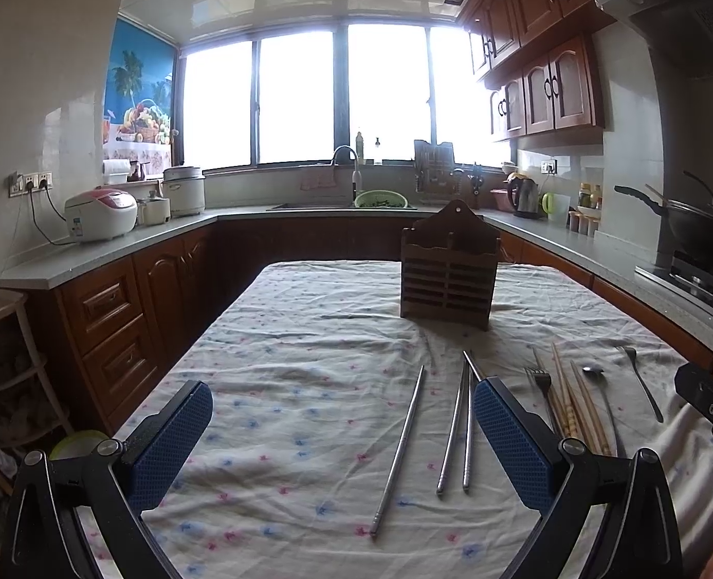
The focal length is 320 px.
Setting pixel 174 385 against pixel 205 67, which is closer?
pixel 174 385

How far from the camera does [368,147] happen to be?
200.7 centimetres

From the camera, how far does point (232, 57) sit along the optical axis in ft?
6.227

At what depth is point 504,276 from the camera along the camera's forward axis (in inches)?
27.61

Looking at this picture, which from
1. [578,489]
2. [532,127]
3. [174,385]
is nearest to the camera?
[578,489]

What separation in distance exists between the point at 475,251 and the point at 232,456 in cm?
43.8

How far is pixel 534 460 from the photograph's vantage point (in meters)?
0.063

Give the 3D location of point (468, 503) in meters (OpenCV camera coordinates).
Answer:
(0.085, 0.158, 0.185)

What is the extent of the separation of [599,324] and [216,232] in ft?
5.642

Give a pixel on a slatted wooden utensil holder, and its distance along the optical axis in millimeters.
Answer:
(449, 271), 452 millimeters

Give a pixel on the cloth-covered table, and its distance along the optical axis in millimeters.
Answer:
[305, 363], 372 millimeters

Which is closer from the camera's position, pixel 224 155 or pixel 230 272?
pixel 230 272

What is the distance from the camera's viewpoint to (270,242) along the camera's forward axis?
163.1cm

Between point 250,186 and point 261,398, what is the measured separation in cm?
207.6

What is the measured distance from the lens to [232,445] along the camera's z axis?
0.783 feet

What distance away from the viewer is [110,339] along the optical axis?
2.649 feet

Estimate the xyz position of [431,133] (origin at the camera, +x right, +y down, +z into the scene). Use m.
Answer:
(0.559, -1.135, 2.085)

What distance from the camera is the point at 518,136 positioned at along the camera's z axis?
4.919 ft

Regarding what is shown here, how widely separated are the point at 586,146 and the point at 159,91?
2832 mm

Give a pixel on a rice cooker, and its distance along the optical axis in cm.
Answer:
(99,214), 91.6 cm

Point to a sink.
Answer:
(313,206)
